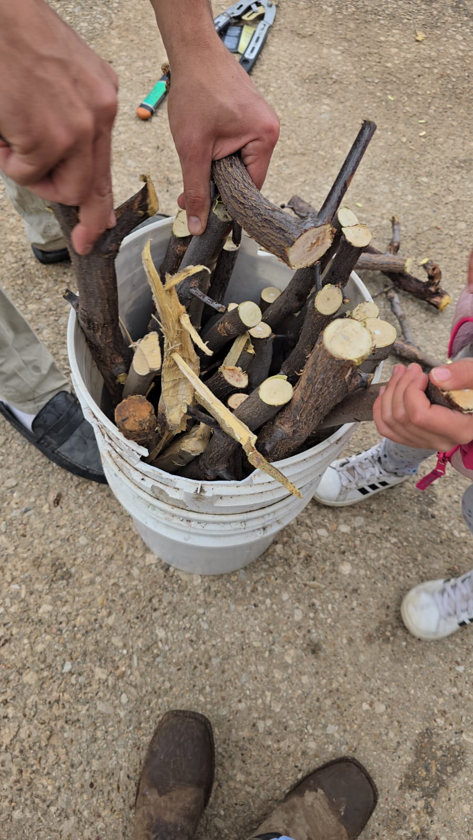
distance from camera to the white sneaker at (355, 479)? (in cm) About 87.0 cm
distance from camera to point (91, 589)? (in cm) About 80.5 cm
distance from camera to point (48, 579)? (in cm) About 80.5 cm
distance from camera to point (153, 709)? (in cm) About 74.1 cm
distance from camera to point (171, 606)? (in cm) About 80.2 cm
